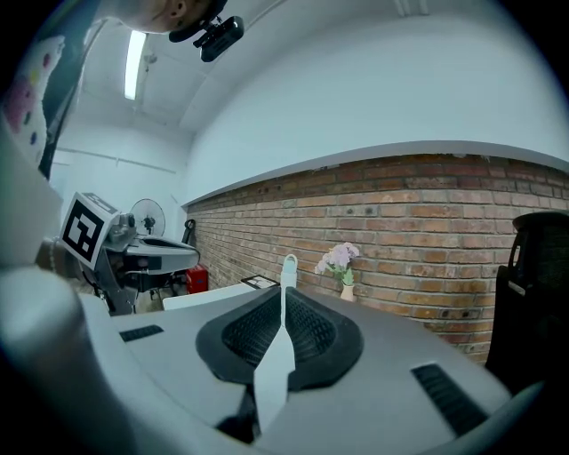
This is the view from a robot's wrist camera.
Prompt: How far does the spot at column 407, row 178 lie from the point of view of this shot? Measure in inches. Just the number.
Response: 17.0

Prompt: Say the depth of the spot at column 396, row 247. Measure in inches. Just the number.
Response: 17.6

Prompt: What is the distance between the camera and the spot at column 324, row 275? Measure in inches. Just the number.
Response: 24.8

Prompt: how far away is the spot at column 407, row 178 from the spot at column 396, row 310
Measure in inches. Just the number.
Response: 21.9

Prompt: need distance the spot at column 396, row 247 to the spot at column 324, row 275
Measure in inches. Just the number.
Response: 13.9

